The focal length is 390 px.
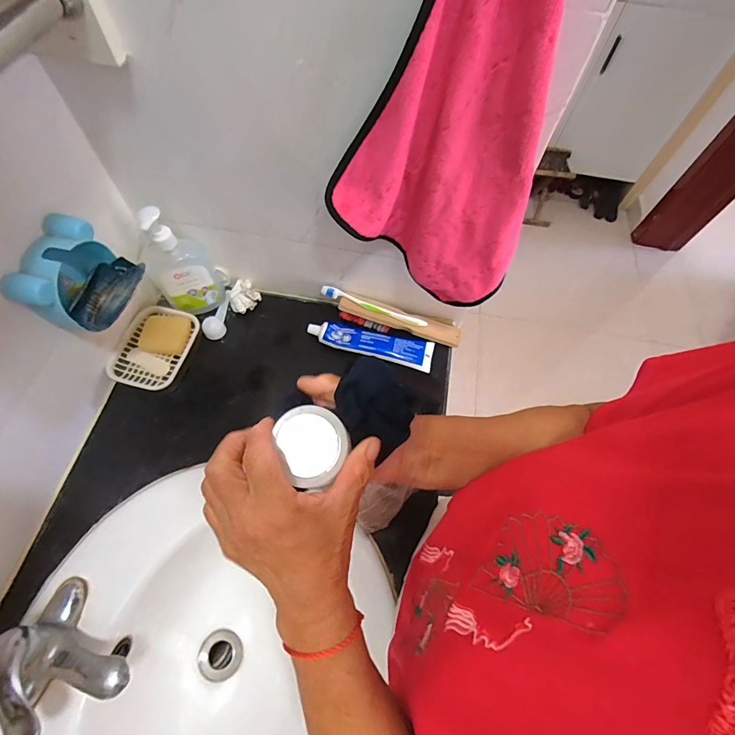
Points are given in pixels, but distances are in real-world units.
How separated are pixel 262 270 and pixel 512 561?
22.26 inches

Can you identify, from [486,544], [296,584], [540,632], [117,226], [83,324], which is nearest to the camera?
[540,632]

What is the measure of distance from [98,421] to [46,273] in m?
0.251

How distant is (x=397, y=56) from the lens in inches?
14.21

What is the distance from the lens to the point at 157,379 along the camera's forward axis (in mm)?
598

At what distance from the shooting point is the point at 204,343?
2.107ft

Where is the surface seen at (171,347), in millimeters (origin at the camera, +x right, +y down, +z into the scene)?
(-309, -32, 620)

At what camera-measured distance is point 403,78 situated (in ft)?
1.101

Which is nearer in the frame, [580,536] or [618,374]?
[580,536]

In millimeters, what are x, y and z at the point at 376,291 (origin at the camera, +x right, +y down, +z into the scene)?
(16, -129, 664)

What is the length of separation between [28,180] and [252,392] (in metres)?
0.379

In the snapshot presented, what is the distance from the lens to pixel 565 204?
2.032 meters

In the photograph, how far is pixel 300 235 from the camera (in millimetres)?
565

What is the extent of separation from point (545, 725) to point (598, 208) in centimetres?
226.5

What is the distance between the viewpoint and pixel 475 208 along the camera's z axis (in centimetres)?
42.8

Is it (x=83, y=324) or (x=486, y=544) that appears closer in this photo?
(x=486, y=544)

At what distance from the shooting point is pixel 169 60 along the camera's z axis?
0.389m

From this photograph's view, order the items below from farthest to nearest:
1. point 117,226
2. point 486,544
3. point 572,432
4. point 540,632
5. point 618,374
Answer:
point 618,374 > point 117,226 > point 572,432 > point 486,544 > point 540,632

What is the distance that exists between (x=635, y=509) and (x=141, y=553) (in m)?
0.570

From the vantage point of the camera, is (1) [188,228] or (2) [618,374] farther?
(2) [618,374]

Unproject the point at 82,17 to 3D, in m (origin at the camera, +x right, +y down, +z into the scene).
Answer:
(-0.254, -0.312, 0.349)

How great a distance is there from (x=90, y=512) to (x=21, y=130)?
1.562ft

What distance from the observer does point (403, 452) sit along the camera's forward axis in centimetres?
30.7
